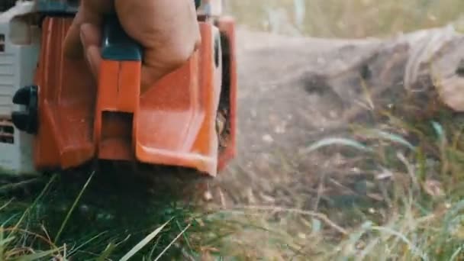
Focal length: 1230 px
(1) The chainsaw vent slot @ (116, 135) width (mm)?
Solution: 25 mm
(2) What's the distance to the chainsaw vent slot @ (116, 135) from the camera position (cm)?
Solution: 102 cm
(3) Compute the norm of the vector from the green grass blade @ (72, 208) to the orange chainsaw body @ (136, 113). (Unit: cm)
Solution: 11 cm
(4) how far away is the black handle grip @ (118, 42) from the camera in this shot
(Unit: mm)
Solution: 1008 mm
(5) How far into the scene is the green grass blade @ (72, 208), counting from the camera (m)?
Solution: 1.05 m
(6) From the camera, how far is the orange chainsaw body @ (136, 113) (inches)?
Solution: 39 in
